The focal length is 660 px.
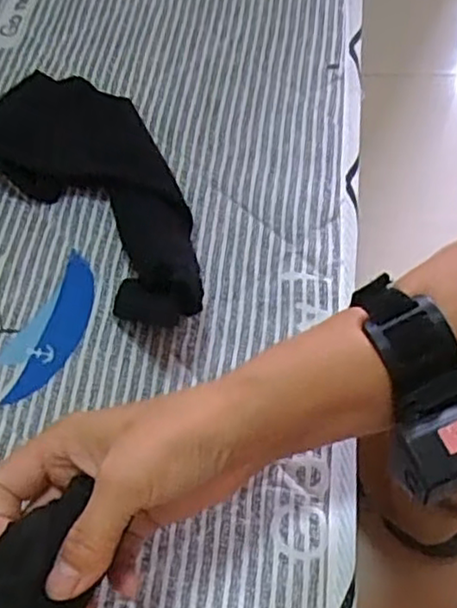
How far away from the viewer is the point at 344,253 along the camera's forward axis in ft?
1.49

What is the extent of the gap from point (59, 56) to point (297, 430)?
0.45m

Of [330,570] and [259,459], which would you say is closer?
[259,459]

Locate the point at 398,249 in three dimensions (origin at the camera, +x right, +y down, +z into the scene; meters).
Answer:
(0.384, -0.122, 1.498)

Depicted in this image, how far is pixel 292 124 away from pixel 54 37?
24.9 cm

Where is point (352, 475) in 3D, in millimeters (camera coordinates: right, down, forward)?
(70, 97, 369)

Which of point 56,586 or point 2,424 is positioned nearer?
point 56,586

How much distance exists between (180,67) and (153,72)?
0.078ft

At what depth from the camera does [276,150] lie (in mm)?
510

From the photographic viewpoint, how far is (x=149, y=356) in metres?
0.42

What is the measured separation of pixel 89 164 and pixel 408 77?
0.86m

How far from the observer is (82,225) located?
489 mm

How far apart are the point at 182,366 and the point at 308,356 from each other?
13.9cm

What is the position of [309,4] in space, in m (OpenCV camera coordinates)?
(0.074, -0.270, 0.614)

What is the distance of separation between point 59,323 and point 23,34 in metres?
0.33

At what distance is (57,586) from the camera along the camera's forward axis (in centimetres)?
25.9

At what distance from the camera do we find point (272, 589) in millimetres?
342

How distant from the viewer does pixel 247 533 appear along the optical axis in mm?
358

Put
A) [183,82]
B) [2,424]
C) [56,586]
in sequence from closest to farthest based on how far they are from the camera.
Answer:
1. [56,586]
2. [2,424]
3. [183,82]

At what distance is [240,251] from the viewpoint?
46.2cm

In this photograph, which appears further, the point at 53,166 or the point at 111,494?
the point at 53,166

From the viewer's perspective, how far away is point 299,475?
37.2cm

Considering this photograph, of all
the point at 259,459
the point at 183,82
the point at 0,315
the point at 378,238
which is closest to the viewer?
the point at 259,459
